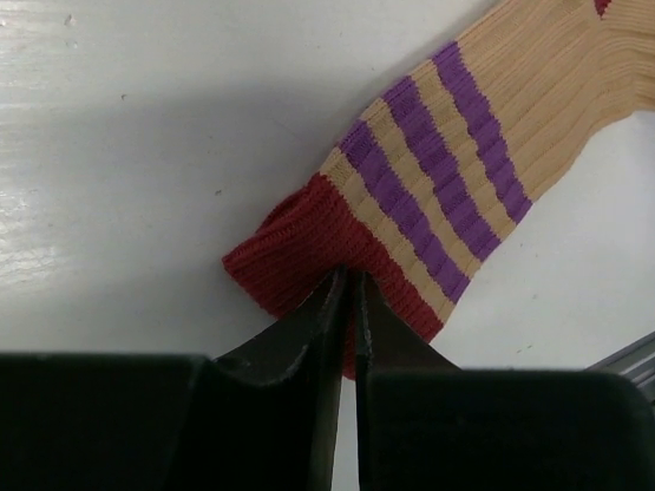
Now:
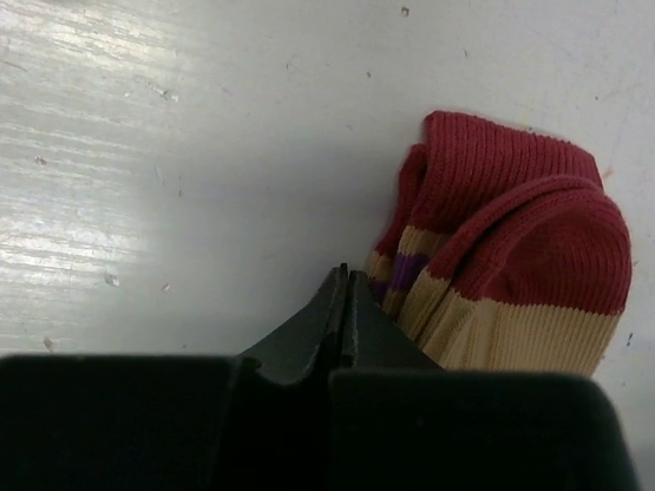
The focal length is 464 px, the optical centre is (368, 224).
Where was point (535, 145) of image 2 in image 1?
moved
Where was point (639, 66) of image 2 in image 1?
out of view
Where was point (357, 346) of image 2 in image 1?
on the gripper
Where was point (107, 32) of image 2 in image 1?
out of view
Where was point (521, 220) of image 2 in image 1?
moved
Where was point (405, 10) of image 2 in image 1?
out of view
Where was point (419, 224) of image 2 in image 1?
moved
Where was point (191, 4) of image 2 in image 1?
out of view
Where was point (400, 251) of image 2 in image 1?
moved
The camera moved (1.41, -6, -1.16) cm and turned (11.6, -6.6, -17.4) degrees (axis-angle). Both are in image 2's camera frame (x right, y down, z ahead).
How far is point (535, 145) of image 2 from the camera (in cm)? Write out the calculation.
Match in image 1: it moved, so can't triangulate
Depth by eye ≈ 15.0 cm
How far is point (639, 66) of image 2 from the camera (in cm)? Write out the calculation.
Match in image 1: out of view, so can't triangulate
Depth by eye ≈ 18.0 cm
